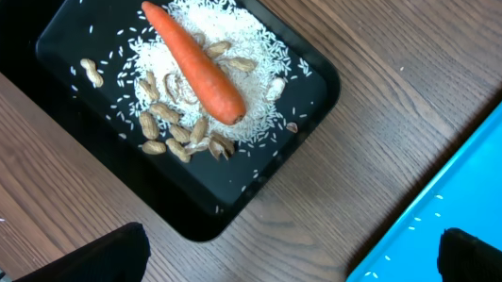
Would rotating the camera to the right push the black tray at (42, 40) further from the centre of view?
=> yes
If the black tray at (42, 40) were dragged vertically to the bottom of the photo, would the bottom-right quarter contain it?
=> no
